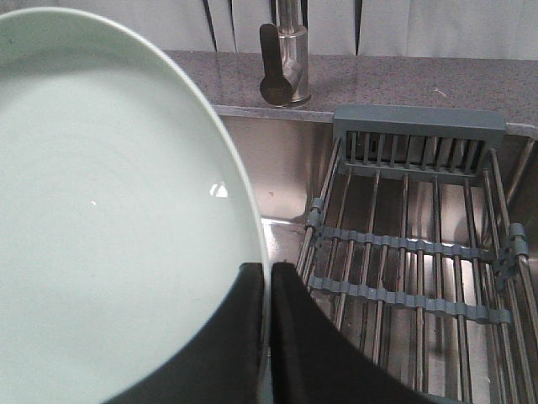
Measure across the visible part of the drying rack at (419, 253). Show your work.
True size ≈ 18.8 cm
Opposite edges: (300, 251), (527, 255)
Size in pixels = sqrt((527 - 300)^2 + (255 - 251)^2) = 227 px
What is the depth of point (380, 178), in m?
0.55
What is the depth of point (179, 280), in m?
0.15
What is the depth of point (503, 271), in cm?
37.9
